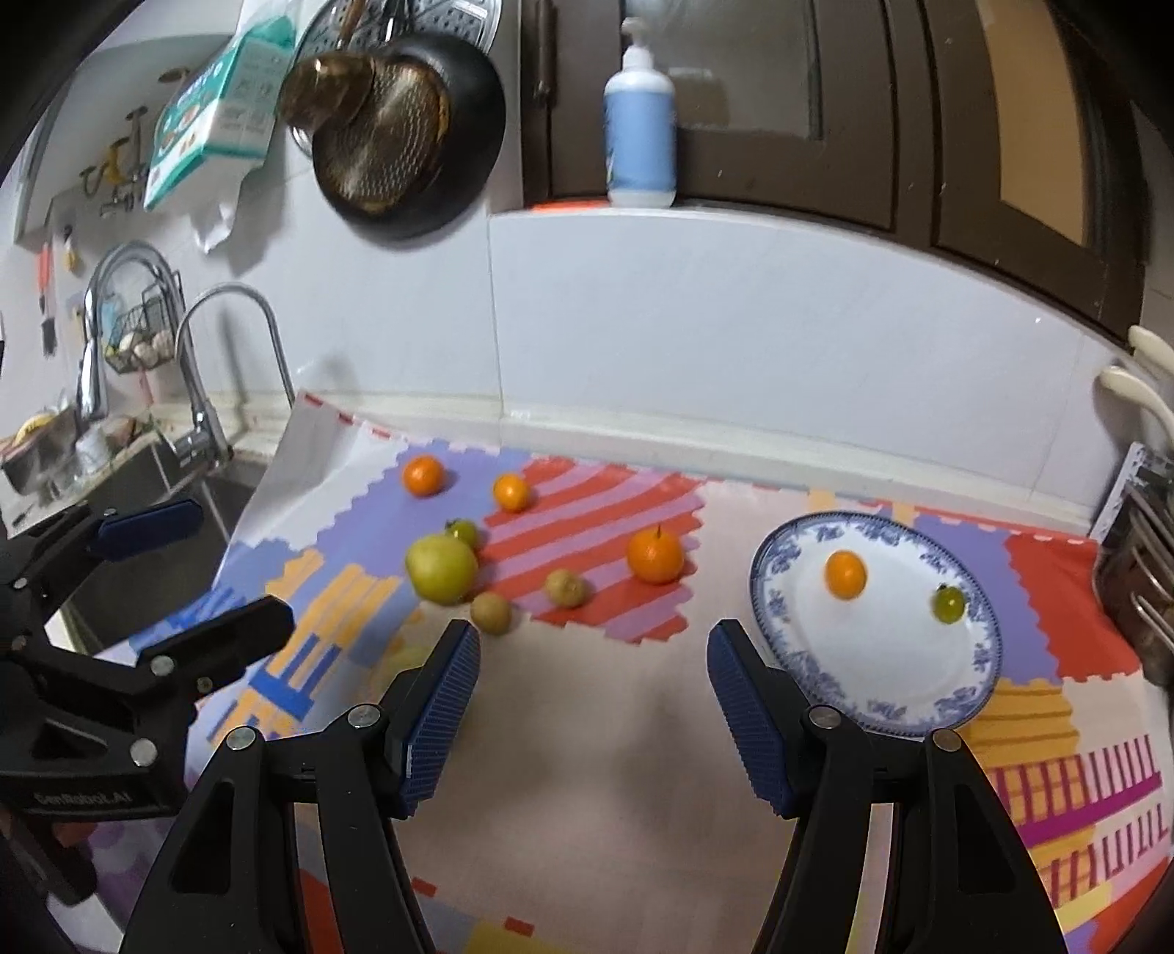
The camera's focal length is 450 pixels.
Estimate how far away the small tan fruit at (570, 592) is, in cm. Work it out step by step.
True size ≈ 2.9 cm
Edge pixels: (546, 578), (585, 601)
Size in pixels = √((585 − 546)² + (601 − 578)²) = 45 px
Distance from the camera = focal length × true size ÷ size in pixels = 450 × 2.9 ÷ 45 = 29.0 cm
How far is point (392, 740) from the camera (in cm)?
6.9
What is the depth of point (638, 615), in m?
0.294
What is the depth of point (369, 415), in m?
0.487
